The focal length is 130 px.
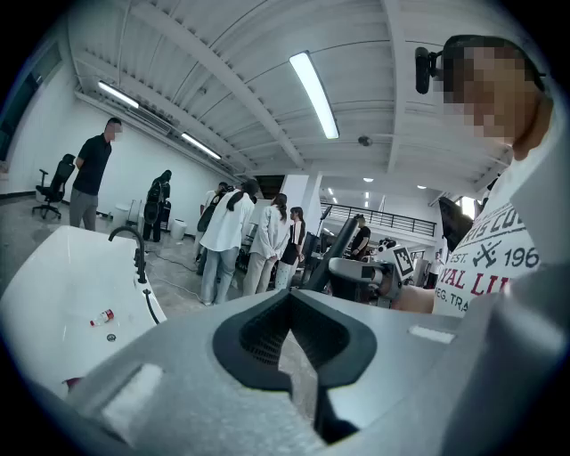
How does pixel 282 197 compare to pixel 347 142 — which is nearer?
pixel 282 197

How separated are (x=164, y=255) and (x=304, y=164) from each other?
3.541 metres

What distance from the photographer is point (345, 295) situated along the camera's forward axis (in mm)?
220

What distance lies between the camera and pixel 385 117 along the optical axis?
3.948 feet

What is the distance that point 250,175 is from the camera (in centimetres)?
426.6

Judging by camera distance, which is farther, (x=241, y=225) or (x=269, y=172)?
(x=269, y=172)

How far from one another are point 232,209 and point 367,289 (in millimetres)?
1345

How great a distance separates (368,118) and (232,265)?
255.4 cm

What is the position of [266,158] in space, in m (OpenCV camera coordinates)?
(-0.511, -1.796, 3.421)

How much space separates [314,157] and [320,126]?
2.967 feet

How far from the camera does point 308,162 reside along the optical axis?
294.6 centimetres

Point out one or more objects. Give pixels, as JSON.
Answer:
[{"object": "tub", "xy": [53, 286]}, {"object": "faucet", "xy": [142, 257]}]

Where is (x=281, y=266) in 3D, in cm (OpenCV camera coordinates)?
(-5.4, 63.7, 195.8)

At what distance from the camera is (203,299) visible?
1.304m

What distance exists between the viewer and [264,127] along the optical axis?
221.4 cm

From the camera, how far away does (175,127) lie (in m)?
2.303

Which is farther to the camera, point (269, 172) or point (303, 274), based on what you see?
point (269, 172)

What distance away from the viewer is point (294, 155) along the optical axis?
2.659m
